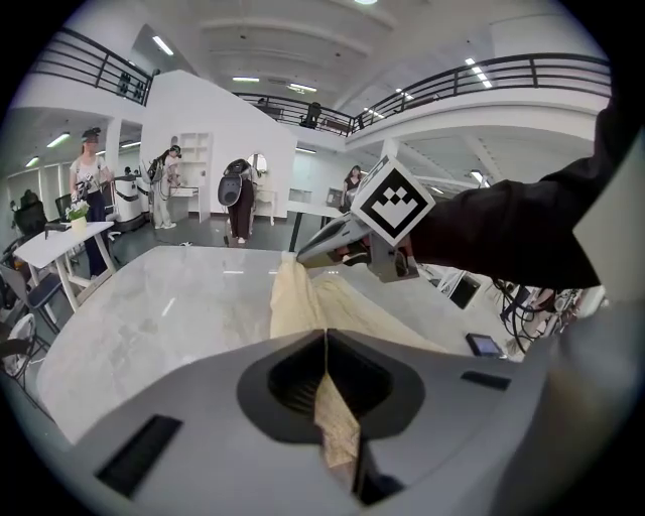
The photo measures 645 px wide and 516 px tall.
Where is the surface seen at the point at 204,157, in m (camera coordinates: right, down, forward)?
(-2.488, -2.062, 2.351)

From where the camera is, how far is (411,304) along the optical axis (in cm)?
42.6

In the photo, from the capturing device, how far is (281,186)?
3.272 meters

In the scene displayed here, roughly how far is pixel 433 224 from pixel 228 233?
2887 mm

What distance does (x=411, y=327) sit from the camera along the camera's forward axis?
34.2cm

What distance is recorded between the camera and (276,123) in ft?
8.541

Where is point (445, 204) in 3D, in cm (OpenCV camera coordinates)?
(15.9, -6.8, 16.1)

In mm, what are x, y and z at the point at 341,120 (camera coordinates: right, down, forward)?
(603, -4613, 4116)

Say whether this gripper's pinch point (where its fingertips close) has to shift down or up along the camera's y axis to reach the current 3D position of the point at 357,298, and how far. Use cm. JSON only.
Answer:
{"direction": "down", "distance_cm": 5.9}

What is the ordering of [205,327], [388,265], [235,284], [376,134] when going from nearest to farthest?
[388,265] < [205,327] < [235,284] < [376,134]

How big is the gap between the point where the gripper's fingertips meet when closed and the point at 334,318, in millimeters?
221

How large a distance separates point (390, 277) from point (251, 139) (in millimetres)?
3841

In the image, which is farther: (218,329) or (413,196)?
(218,329)

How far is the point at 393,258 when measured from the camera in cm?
17.5

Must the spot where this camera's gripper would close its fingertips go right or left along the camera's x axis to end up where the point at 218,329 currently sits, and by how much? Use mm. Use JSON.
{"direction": "left", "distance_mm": 210}

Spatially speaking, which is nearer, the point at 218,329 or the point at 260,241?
the point at 218,329

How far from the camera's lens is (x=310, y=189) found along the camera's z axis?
5.686 m

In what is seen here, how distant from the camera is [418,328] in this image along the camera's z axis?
0.342m

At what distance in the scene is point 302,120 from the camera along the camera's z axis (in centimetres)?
394.7

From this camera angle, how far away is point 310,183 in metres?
5.594

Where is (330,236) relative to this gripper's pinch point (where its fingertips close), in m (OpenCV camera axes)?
(0.002, -0.084, 0.124)

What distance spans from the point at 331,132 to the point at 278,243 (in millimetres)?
4555

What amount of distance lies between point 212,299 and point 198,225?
3161 millimetres

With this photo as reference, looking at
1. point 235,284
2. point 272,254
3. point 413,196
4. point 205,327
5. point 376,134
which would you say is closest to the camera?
point 413,196

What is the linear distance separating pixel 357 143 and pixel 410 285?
468.9 cm

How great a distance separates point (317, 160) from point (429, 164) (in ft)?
12.681

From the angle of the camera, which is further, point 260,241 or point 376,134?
point 376,134
